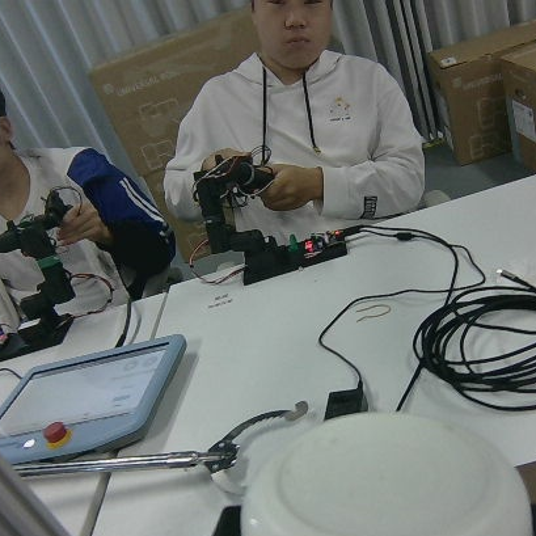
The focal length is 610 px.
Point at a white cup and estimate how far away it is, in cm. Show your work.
Location: (389, 518)
Edges: (243, 520), (530, 520)
Size in the image = 530 − 243 = 287 px
Physical size ≈ 5.5 cm
Distance from the camera = focal length × physical size ÷ size in the image = 610 × 5.5 ÷ 287 = 11.7 cm
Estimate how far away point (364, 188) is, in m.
1.349
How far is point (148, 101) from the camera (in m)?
2.668
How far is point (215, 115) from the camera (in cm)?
139.9
